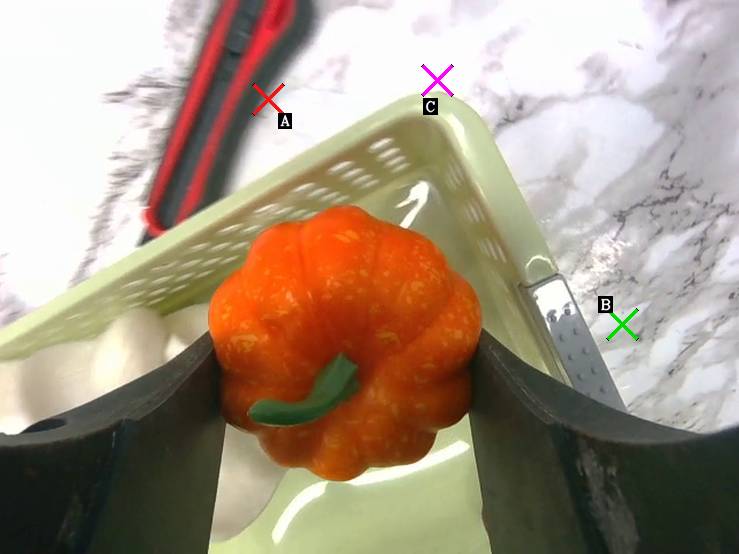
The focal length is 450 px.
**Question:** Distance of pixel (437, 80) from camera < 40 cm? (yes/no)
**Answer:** Yes

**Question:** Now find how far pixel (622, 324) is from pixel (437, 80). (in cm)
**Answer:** 14.0

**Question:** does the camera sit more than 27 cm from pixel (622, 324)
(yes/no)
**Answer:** No

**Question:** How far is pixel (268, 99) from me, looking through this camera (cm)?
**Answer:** 21.8

